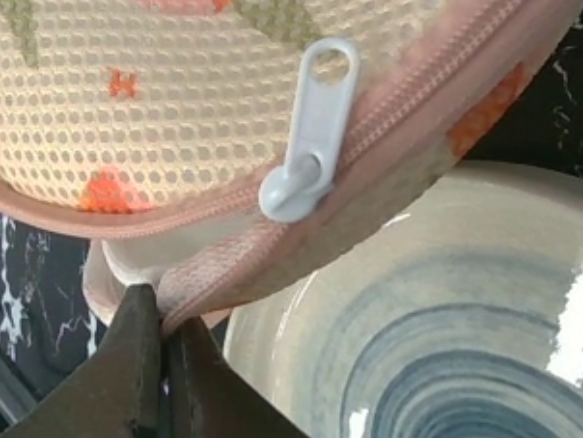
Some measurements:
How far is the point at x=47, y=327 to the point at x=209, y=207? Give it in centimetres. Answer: Straight-line distance, the point at x=47, y=327 to the point at x=209, y=207: 31.7 centimetres.
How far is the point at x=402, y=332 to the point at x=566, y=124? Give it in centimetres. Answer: Straight-line distance, the point at x=402, y=332 to the point at x=566, y=124: 7.1 centimetres.
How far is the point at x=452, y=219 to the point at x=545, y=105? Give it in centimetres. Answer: Straight-line distance, the point at x=452, y=219 to the point at x=545, y=105: 3.4 centimetres.
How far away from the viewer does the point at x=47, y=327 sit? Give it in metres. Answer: The estimated depth of the point at x=47, y=327 from the camera is 0.410 metres.
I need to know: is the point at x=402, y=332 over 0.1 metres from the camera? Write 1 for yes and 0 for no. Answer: 1
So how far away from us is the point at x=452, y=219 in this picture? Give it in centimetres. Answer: From the viewpoint of this photo, the point at x=452, y=219 is 19.8 centimetres away.
